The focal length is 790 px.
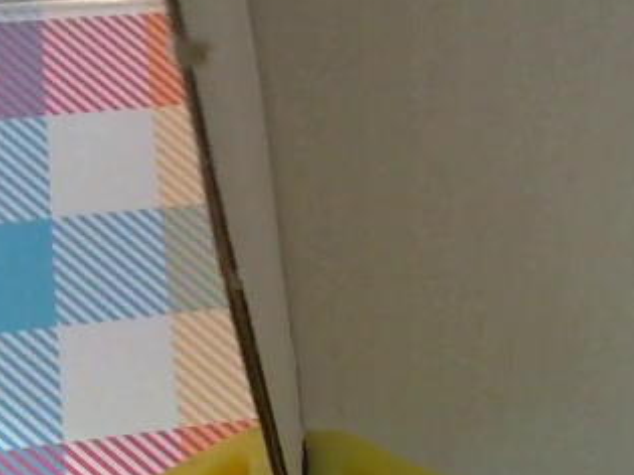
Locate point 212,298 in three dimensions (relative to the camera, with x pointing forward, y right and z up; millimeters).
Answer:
(638, -84, -49)

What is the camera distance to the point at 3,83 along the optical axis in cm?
64.4

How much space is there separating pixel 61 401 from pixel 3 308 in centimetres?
8.6

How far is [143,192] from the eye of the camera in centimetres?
64.5

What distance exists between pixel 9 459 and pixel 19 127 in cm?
26.2

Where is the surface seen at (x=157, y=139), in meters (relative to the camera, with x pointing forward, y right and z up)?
(0.654, -0.133, 0.082)

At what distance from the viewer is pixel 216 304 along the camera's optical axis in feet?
2.092

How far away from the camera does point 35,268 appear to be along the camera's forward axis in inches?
24.49

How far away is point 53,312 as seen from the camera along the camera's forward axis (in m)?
0.618

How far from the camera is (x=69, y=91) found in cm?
65.1

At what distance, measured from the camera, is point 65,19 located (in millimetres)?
661

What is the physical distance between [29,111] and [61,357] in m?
0.204

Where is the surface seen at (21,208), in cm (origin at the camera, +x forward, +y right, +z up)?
(62.8, -23.9, 2.4)

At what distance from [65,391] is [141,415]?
0.062 m

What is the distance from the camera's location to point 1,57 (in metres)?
0.648

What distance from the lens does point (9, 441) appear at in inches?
23.49
